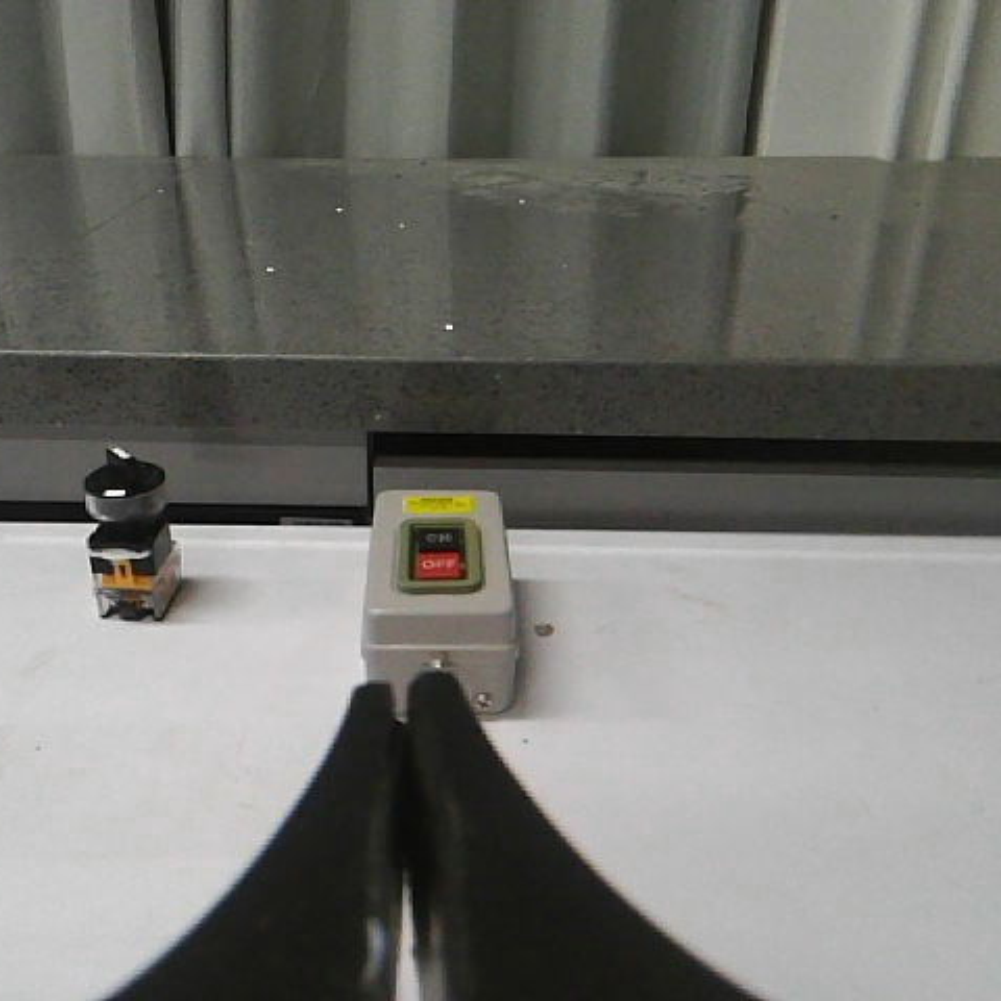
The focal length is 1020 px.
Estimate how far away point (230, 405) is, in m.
0.504
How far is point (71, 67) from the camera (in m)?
1.053
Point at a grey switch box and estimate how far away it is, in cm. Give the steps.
Position in the image: (436, 574)
Edges: (365, 601), (514, 601)
Size in the image = 514 − 365 = 149 px
Physical size ≈ 5.5 cm
Distance = focal length × physical size ÷ size in the image = 1020 × 5.5 ÷ 149 = 37.7 cm
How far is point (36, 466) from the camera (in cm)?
53.9
